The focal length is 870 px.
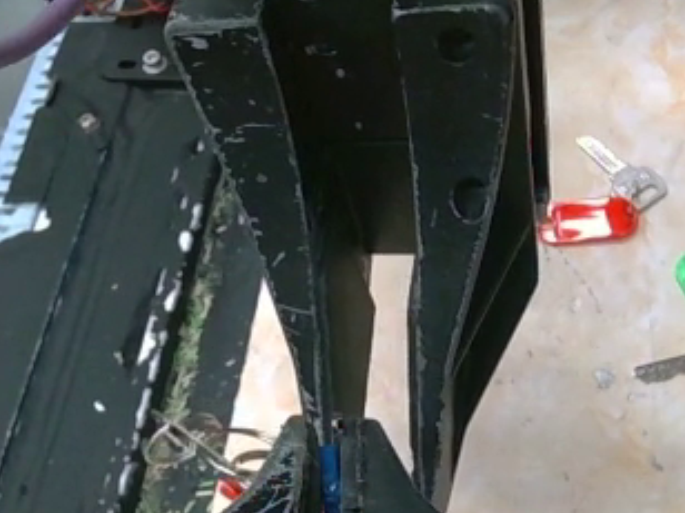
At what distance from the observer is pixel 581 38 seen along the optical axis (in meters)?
0.475

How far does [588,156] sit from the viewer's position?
43.6 centimetres

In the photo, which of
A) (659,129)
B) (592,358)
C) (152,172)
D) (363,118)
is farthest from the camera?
(152,172)

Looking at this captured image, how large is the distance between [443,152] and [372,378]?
226mm

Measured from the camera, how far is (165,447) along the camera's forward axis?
409 millimetres

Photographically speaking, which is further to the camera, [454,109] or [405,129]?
[405,129]

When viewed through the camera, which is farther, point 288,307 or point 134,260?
point 134,260

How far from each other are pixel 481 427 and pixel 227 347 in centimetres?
13.2

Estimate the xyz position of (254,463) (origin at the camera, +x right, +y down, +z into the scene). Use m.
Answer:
(-0.039, 0.093, 0.386)

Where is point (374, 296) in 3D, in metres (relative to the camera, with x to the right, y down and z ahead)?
(0.015, 0.019, 0.401)

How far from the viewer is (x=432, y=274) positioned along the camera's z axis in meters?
0.186

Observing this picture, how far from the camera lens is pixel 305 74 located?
0.601 feet

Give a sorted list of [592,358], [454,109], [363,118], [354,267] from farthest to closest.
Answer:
[592,358] > [354,267] > [363,118] > [454,109]

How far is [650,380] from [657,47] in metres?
0.191

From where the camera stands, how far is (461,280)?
0.608ft

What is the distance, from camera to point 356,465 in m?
0.118

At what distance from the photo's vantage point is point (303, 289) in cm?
19.3

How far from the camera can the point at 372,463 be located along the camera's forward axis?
117mm

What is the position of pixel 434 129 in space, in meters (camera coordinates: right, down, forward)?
(0.018, -0.024, 0.171)

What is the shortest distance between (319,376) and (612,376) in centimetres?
22.0

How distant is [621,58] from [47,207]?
0.314m

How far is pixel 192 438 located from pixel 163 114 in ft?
0.613

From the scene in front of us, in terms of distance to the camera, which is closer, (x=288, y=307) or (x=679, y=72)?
(x=288, y=307)
